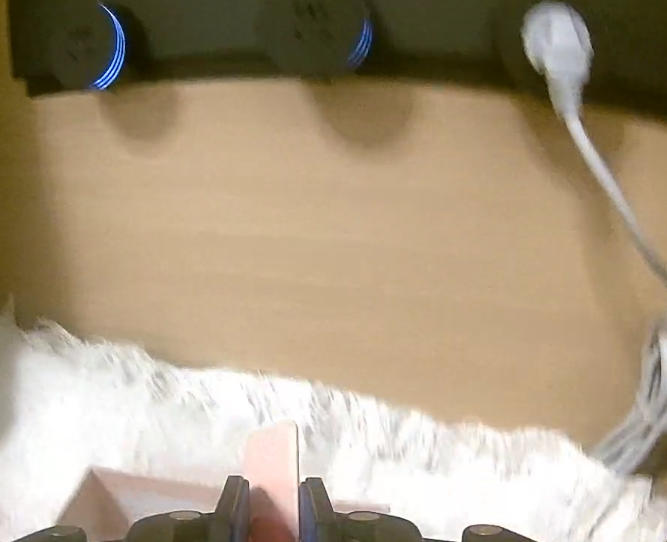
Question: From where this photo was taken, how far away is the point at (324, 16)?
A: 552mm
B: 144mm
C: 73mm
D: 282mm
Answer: D

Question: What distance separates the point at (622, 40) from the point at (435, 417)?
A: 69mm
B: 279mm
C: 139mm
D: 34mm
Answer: B

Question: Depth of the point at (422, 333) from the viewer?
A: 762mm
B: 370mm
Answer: B

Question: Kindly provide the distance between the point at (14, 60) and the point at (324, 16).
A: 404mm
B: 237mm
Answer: B

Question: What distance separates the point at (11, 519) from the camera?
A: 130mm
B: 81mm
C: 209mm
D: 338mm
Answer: D

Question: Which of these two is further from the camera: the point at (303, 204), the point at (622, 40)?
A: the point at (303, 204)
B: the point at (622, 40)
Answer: A

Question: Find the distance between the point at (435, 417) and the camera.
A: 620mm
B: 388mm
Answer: B

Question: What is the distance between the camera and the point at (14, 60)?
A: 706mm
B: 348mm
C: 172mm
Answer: B

